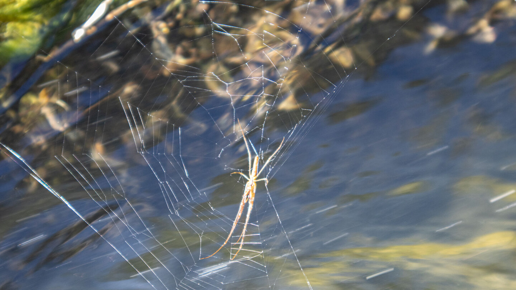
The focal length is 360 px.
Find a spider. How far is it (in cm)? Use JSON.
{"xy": [247, 192], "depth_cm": 11.5}
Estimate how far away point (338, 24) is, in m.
0.090
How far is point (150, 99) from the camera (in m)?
0.096
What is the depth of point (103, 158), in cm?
10.0
